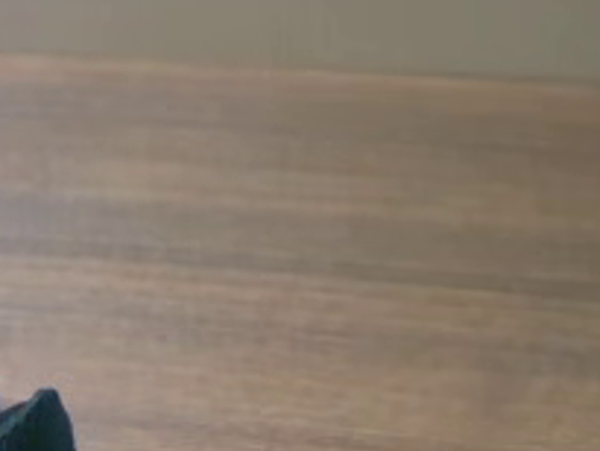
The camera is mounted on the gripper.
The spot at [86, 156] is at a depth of 58.2 cm.
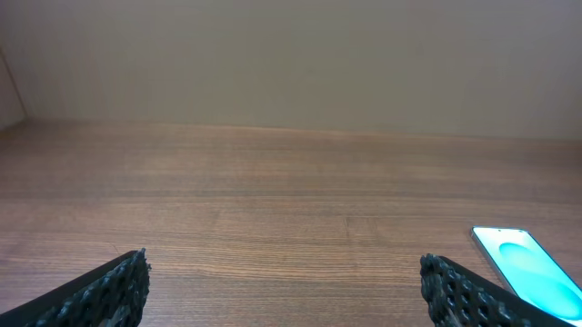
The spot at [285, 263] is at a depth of 31.9 cm.
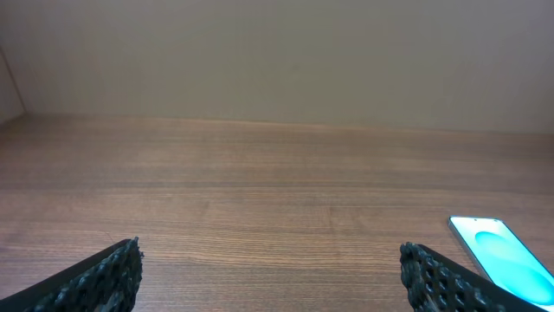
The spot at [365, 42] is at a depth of 55.2 cm.
